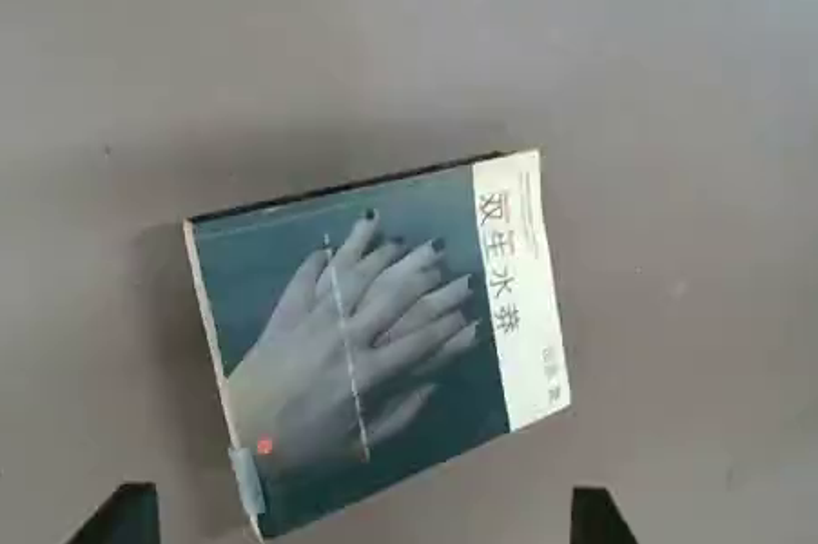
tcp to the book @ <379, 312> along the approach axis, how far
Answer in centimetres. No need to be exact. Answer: 22
